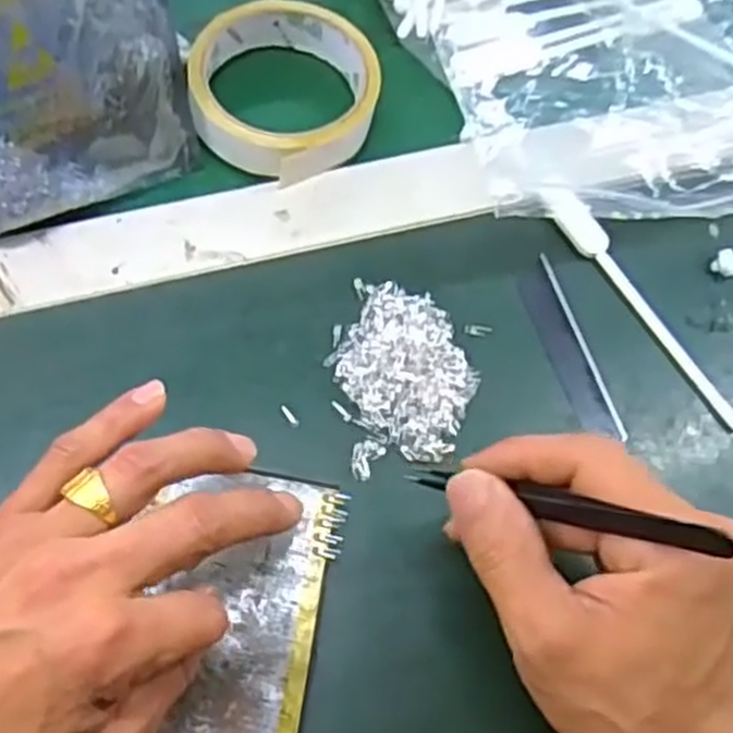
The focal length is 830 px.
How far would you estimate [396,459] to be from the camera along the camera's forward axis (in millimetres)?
362

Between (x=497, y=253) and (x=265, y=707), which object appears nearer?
(x=265, y=707)

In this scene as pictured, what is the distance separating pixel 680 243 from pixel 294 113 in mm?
202

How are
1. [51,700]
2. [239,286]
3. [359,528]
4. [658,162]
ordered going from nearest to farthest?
1. [51,700]
2. [359,528]
3. [239,286]
4. [658,162]

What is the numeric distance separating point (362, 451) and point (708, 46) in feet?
0.928

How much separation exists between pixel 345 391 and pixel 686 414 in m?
0.152

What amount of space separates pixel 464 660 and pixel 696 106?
30.0 centimetres

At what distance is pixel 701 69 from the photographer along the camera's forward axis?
0.470 m

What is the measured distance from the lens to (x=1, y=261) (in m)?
0.373

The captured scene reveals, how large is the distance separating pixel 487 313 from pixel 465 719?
0.181 meters

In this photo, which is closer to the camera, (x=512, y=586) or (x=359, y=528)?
(x=512, y=586)

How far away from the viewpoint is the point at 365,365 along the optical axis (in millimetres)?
376

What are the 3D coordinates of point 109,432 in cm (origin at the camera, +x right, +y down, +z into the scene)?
(-9.1, 2.4, 28.5)

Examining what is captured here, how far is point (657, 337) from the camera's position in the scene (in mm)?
411

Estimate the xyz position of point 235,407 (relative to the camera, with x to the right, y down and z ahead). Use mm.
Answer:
(-58, 19, 361)

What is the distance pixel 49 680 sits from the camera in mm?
233

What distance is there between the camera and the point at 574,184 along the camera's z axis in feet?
1.419

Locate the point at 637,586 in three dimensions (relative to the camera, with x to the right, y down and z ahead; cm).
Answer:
(8.5, 7.1, 27.3)

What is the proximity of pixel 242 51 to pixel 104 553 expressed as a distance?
289 millimetres

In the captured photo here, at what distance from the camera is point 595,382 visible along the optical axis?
396 mm

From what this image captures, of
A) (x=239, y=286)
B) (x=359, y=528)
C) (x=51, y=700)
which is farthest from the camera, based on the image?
(x=239, y=286)

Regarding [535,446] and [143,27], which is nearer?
[535,446]

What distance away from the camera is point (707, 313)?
0.421 meters
